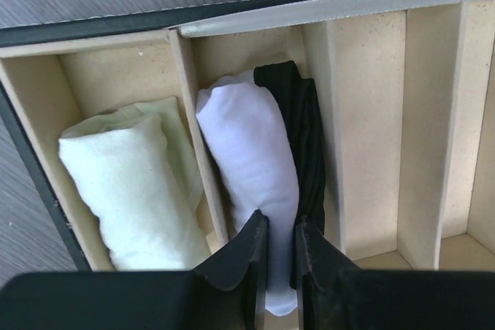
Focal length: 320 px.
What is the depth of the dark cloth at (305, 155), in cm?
15.5
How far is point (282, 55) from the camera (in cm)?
16.1
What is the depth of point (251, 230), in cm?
11.4
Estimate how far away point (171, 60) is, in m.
0.152
